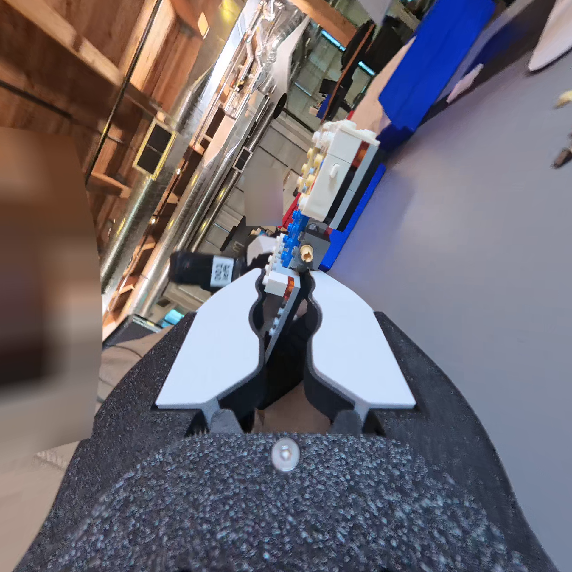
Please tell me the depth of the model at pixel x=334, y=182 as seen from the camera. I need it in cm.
Approx. 9.5 cm.
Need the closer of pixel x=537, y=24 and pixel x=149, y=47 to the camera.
Pixel x=537, y=24.
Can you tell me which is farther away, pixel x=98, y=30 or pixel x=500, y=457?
Pixel x=98, y=30.
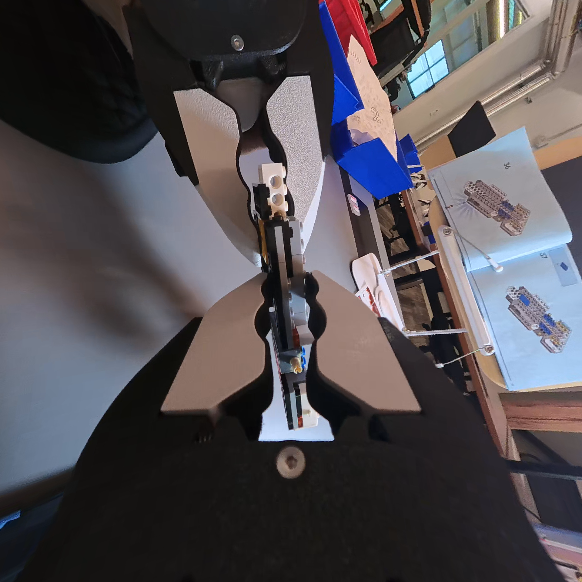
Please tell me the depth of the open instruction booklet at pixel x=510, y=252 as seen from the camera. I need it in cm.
Approx. 35.6 cm.
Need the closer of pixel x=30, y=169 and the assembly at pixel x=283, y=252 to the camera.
The assembly at pixel x=283, y=252.
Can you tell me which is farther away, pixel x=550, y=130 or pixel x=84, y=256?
Pixel x=550, y=130.
